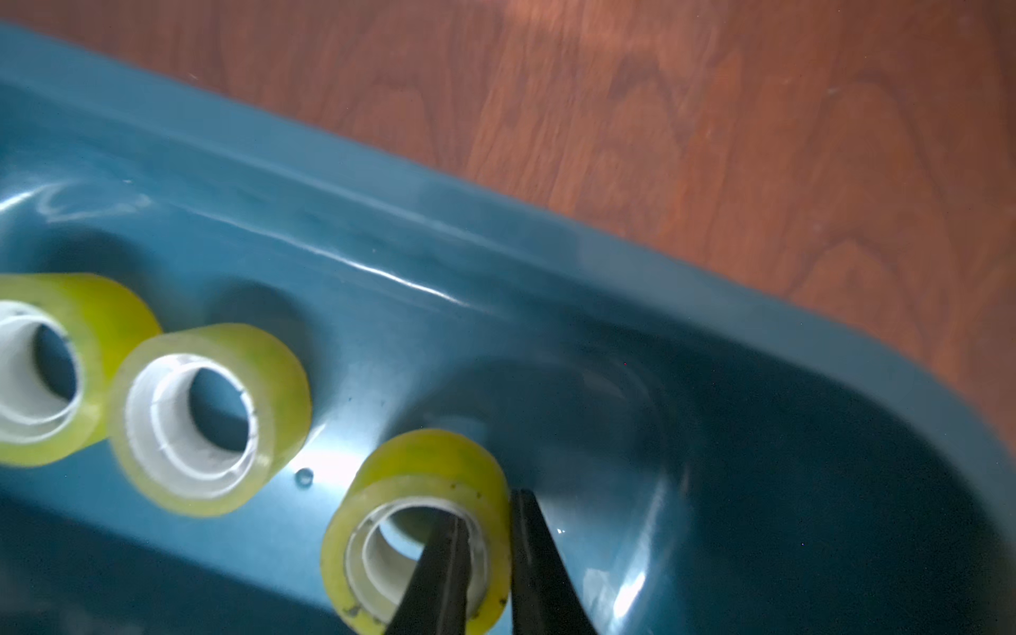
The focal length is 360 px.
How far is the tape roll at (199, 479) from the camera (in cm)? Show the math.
Actual size ≈ 4.6 cm
Opposite edges: (194, 328), (226, 512)
Apparent size = √((226 - 194)² + (512 - 328)²) = 187 px
Depth = focal length × actual size / apparent size = 360 × 4.6 / 187 = 8.9 cm
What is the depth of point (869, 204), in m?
0.101
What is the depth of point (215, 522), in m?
0.112
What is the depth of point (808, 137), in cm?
9.9
